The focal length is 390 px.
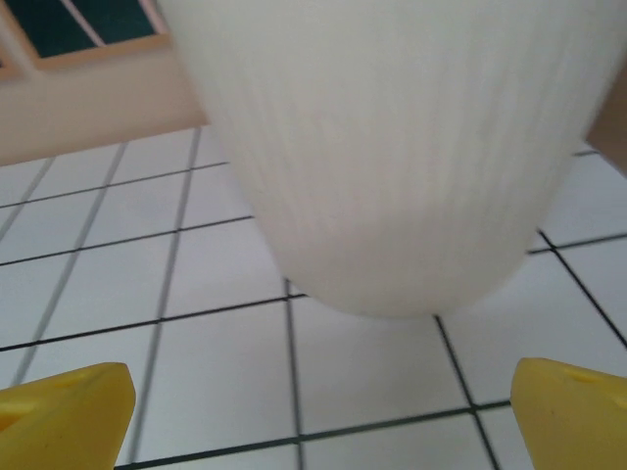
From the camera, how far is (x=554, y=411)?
0.253ft

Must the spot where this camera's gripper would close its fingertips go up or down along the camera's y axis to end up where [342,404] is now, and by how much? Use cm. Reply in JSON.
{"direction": "down", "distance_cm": 6.4}

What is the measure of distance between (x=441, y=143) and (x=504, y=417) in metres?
0.16

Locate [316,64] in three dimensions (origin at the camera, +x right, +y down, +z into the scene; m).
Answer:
(0.001, -0.057, 0.126)

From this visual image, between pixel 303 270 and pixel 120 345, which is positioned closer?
pixel 303 270

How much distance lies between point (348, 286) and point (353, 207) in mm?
74

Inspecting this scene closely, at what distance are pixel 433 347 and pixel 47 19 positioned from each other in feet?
1.65

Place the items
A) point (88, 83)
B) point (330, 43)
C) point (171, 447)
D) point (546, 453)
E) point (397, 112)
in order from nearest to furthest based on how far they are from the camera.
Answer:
point (546, 453)
point (330, 43)
point (397, 112)
point (171, 447)
point (88, 83)

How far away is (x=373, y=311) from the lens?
25.4cm

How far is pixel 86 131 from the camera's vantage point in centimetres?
50.2

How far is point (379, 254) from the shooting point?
206 mm

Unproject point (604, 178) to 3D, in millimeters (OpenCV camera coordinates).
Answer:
(249, -52, 327)

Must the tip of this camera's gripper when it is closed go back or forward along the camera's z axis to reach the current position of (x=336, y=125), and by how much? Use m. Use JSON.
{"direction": "forward", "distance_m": 0.051}

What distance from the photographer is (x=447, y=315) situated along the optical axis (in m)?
0.26

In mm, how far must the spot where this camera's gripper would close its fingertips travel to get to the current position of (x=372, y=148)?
94

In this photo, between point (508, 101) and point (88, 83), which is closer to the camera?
point (508, 101)

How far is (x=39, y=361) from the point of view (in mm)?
283

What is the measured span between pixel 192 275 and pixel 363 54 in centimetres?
24.5

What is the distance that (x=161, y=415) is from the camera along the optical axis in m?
0.24

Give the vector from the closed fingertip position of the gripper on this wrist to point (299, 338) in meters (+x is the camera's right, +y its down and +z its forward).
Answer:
(-0.012, 0.033, 0.171)

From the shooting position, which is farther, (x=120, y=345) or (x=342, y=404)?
(x=120, y=345)

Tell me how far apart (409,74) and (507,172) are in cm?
7.5

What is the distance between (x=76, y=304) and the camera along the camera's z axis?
0.32 metres

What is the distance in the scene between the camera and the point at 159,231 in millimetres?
367

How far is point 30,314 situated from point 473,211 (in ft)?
1.14

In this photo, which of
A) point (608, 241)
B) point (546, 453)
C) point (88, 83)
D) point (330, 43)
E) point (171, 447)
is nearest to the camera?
point (546, 453)

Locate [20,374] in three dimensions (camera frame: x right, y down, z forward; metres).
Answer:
(-0.212, 0.098, 0.277)
